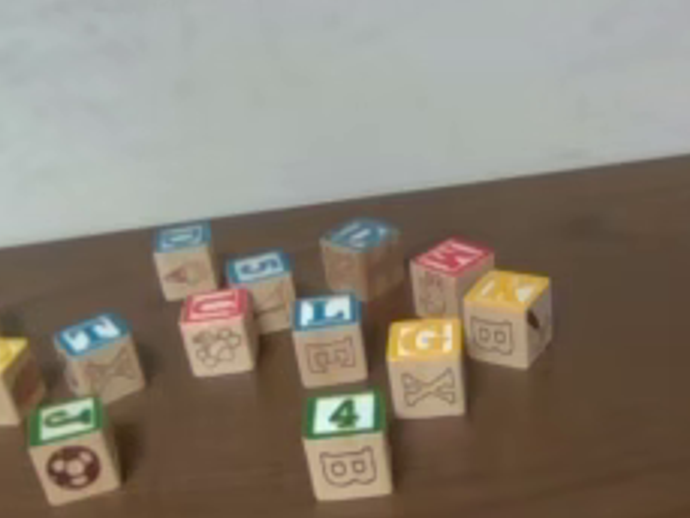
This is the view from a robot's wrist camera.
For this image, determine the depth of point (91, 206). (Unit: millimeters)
635 millimeters

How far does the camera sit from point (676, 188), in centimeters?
58 centimeters

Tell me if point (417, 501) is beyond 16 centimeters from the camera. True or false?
true

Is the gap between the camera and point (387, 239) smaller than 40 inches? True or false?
true

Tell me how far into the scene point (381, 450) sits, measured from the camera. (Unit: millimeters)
360 millimeters

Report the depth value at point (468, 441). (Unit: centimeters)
39 centimeters

